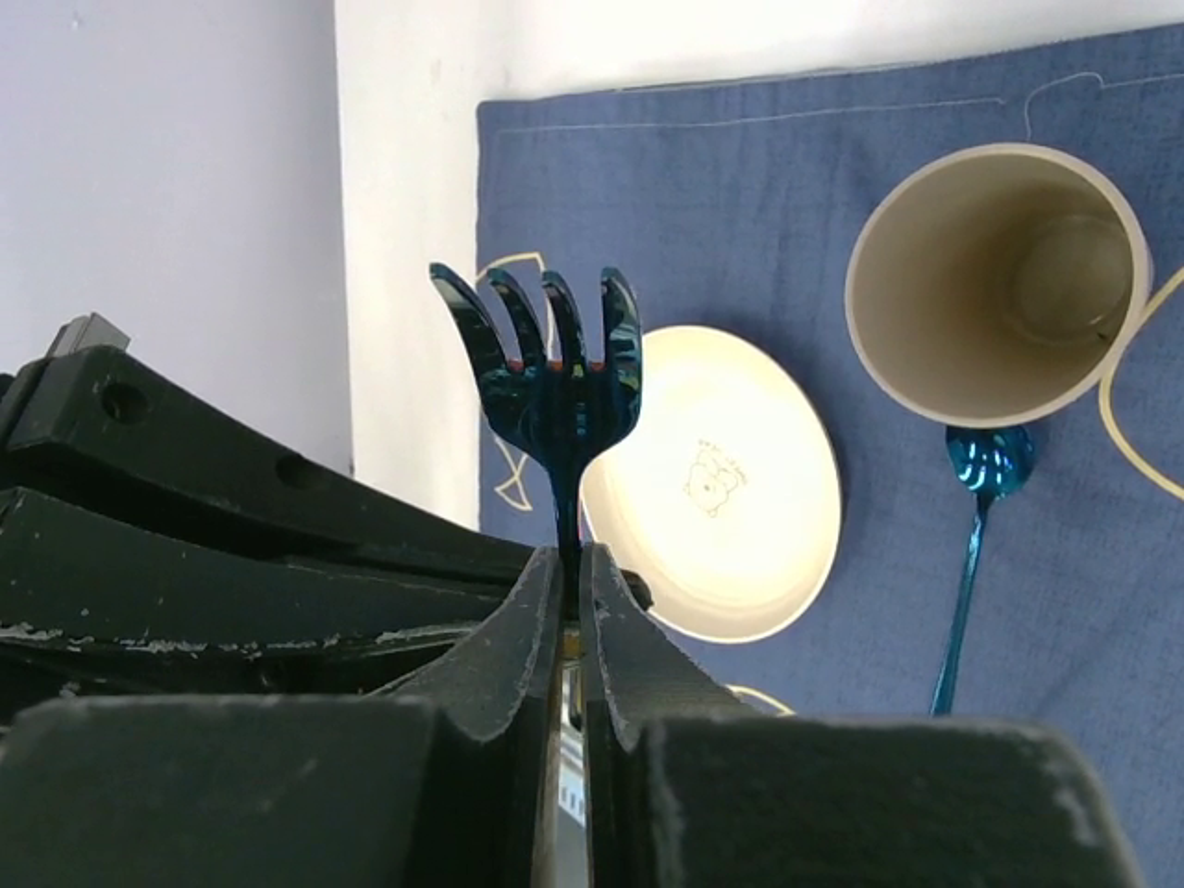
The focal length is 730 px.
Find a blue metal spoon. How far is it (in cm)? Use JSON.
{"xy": [992, 461], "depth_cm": 33.5}
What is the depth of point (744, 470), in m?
0.45
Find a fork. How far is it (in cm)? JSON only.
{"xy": [568, 407], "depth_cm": 12.0}
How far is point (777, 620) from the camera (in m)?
0.42
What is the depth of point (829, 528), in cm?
39.4
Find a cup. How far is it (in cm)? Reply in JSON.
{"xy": [1001, 267], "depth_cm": 32.4}
